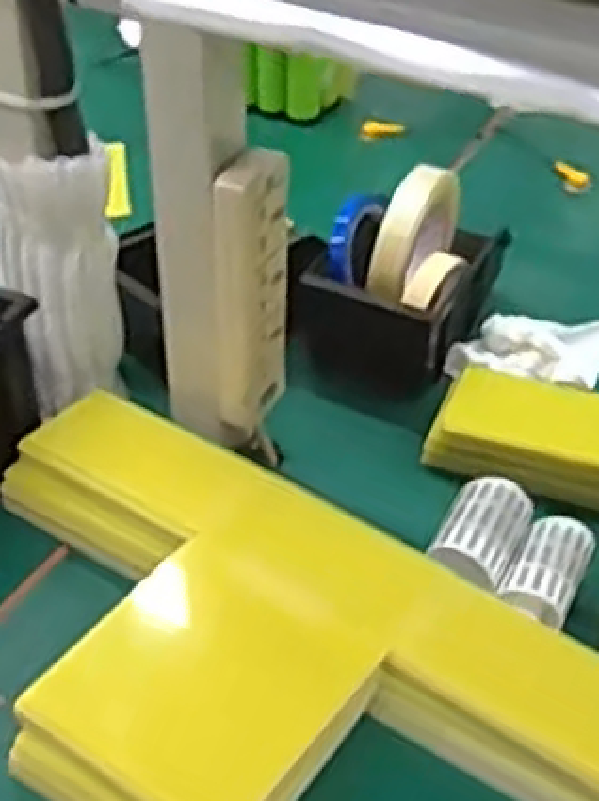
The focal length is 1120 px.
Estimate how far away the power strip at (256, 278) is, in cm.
68.6
